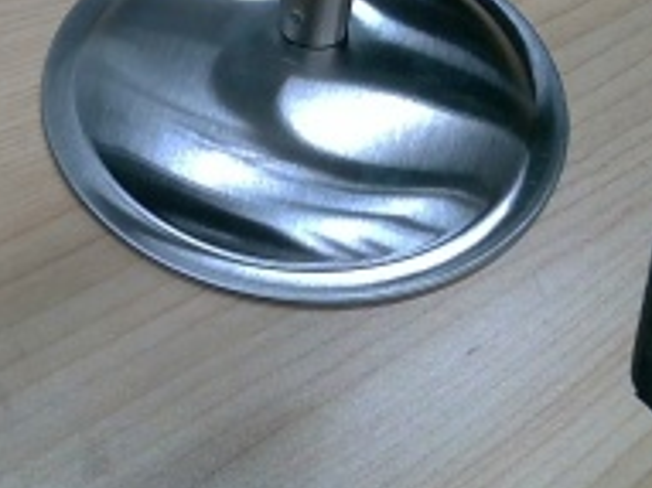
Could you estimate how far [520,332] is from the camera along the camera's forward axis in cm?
17.9

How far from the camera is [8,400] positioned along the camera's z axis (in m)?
0.153

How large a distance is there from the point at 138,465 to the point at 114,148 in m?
0.081

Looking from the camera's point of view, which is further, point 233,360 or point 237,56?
point 237,56

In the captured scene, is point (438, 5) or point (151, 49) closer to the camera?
point (151, 49)

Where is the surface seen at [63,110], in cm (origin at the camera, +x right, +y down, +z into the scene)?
(-7.1, -3.6, 19.2)

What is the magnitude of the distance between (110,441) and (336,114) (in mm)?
101

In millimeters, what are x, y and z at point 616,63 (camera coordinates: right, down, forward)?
(86, -55, 234)

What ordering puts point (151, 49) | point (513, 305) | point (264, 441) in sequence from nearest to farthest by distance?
point (264, 441) → point (513, 305) → point (151, 49)

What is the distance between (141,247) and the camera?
6.85 inches

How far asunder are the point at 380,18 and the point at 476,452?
125 millimetres

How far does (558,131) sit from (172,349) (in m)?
0.121

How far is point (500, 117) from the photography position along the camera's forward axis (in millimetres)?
209

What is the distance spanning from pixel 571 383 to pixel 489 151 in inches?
2.49

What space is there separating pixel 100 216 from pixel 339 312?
0.062 metres

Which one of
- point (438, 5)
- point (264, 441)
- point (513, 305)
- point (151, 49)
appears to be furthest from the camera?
point (438, 5)

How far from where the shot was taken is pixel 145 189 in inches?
7.14

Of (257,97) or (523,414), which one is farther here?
(257,97)

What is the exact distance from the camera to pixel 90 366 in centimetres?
16.0

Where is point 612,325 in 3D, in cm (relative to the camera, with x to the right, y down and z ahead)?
(6.6, 1.9, 18.3)

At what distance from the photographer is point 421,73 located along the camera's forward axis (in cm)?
21.1

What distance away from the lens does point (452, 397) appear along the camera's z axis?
16.8cm

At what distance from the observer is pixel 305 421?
0.160 metres
